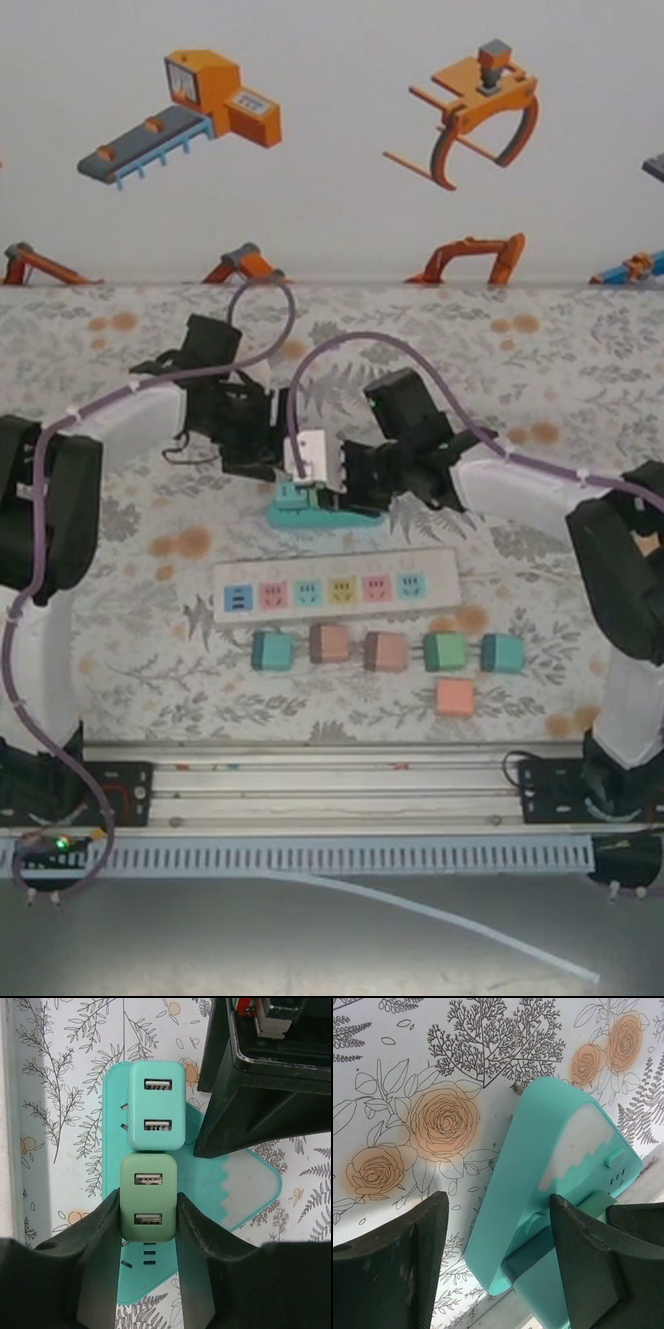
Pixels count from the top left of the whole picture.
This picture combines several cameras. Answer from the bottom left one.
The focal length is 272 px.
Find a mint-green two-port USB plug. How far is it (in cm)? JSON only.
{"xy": [156, 1105], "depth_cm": 12.0}
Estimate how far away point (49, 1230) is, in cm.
18.4
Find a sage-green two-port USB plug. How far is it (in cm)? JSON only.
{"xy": [149, 1178], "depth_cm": 12.2}
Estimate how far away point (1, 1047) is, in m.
0.143
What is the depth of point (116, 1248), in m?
0.099
